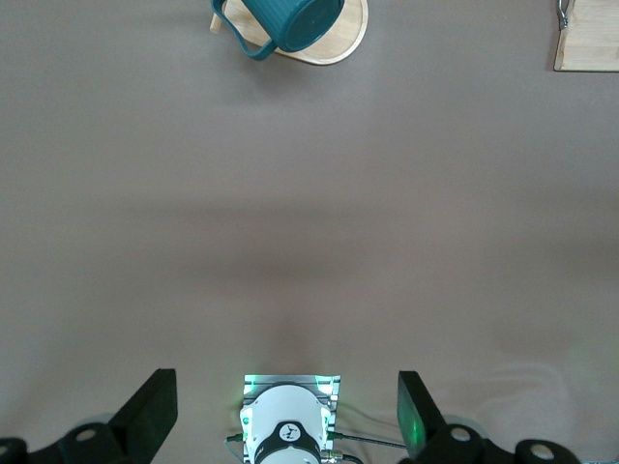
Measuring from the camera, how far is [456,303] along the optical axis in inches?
29.41

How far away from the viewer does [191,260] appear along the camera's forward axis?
2.170 ft

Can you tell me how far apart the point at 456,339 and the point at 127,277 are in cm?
65.5

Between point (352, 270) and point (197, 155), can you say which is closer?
point (197, 155)

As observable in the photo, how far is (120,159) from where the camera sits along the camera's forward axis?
59.4 cm

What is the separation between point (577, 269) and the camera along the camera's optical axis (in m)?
0.750

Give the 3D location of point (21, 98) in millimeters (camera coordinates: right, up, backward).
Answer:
(-430, 205, -551)

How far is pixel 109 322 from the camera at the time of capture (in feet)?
2.250

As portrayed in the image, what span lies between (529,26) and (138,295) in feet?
2.609

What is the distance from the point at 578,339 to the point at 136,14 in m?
1.034

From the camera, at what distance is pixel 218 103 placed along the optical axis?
1.907 ft

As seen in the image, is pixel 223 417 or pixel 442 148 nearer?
pixel 442 148

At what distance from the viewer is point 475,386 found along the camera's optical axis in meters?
0.825

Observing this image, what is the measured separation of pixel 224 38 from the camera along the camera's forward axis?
1.813 feet

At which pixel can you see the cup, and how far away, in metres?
(286, 22), 0.316 metres

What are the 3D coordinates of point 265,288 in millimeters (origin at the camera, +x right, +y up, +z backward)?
(-87, -97, -694)

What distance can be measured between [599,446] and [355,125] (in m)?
1.005
